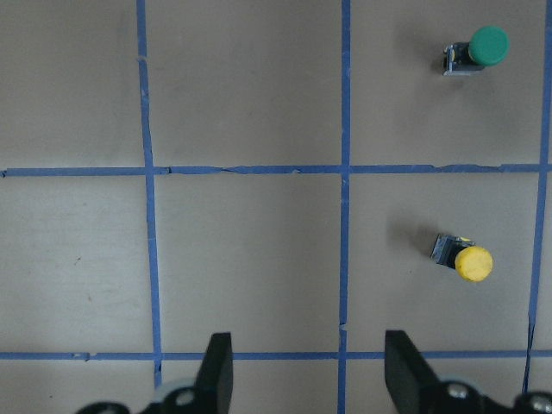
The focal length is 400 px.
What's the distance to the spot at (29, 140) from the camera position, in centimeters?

Around 48.6 centimeters

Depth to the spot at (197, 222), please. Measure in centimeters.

Around 49.7 centimeters

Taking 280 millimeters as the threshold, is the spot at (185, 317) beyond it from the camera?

Yes

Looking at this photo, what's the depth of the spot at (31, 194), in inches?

Around 19.5 inches

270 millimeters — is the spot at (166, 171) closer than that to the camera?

No

